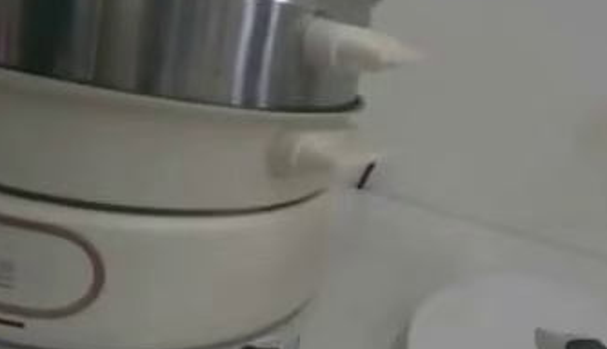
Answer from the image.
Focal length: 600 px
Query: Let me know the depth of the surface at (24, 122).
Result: approximately 0.286 metres
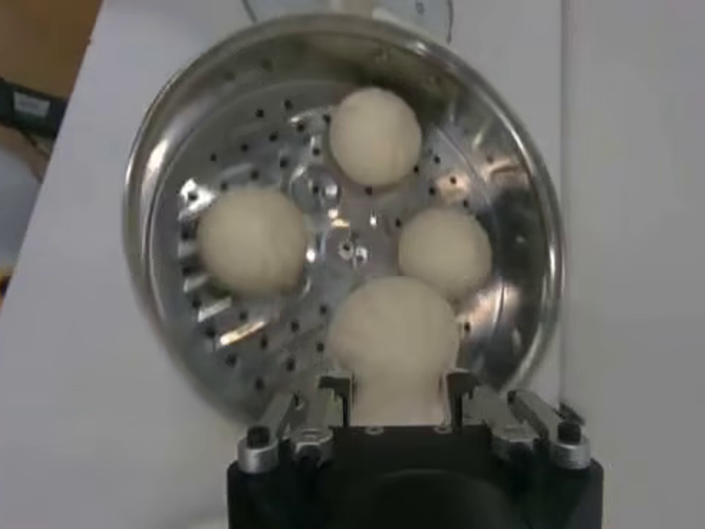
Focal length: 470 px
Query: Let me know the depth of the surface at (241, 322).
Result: approximately 0.333 metres
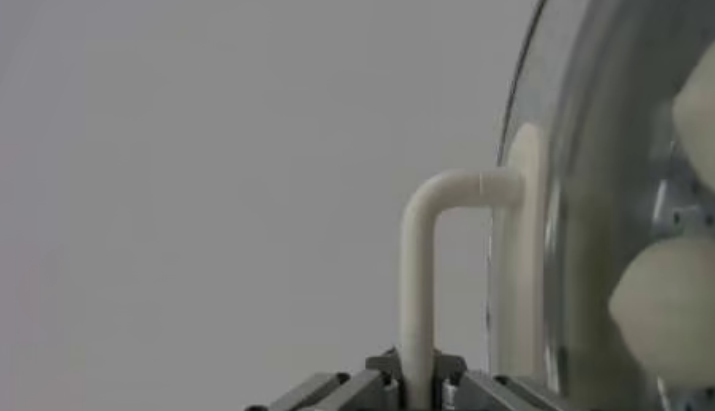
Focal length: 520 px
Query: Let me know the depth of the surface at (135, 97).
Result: approximately 0.525 metres
